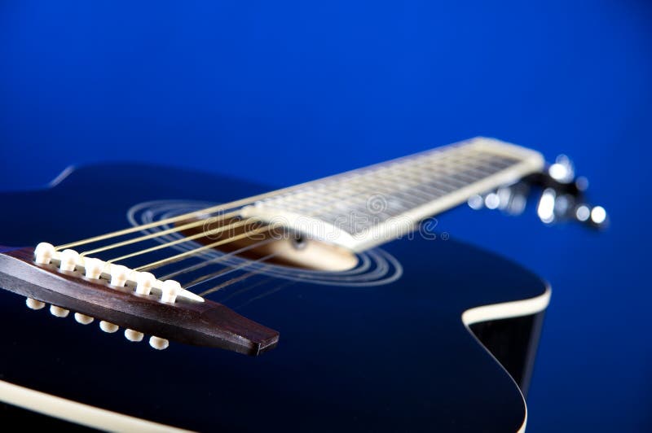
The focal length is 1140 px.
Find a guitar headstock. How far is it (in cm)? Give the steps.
Location: (550, 199)
Edges: (472, 197), (604, 208)
Size in the image = √((604 - 472)² + (208 - 197)²) = 132 px
True size ≈ 8.6 cm
Distance from the camera = focal length × true size / size in the image = 1140 × 8.6 / 132 = 74.3 cm
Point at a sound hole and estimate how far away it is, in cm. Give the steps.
Location: (272, 246)
Edges: (176, 225), (357, 262)
Size in the image = √((357 - 176)² + (262 - 225)²) = 185 px
True size ≈ 10.7 cm
Distance from the camera = focal length × true size / size in the image = 1140 × 10.7 / 185 = 65.9 cm
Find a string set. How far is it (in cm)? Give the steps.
Location: (241, 223)
Edges: (59, 249), (479, 164)
Size in the image = √((479 - 59)² + (249 - 164)²) = 429 px
True size ≈ 23.9 cm
Distance from the camera = focal length × true size / size in the image = 1140 × 23.9 / 429 = 63.5 cm
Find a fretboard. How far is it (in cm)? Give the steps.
Location: (397, 191)
Edges: (245, 216), (541, 157)
Size in the image = √((541 - 245)² + (216 - 157)²) = 302 px
True size ≈ 18.3 cm
Distance from the camera = focal length × true size / size in the image = 1140 × 18.3 / 302 = 69.1 cm
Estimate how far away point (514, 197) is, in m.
0.751
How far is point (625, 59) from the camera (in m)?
0.978
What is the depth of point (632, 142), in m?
0.993
